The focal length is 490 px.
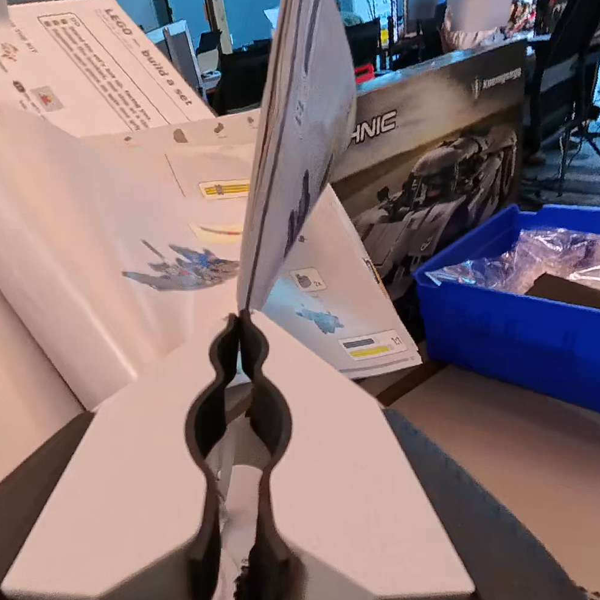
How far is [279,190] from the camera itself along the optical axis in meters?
0.134

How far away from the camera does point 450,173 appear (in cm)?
54.5

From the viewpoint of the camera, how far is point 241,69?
381.2 cm

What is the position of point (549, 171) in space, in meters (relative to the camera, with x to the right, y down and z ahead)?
(1.477, -0.737, 3.373)

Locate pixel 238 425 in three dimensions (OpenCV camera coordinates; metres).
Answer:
(-0.067, 0.131, 0.484)

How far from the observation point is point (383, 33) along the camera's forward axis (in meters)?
4.821

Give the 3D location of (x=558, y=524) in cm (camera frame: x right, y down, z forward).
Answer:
(17.8, 16.1, 35.1)

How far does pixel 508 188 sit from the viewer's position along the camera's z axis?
2.051 feet

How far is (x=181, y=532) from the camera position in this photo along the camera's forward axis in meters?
0.066

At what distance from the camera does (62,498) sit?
0.069 metres

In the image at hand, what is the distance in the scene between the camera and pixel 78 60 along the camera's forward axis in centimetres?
33.7

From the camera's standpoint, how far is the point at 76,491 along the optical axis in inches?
2.76
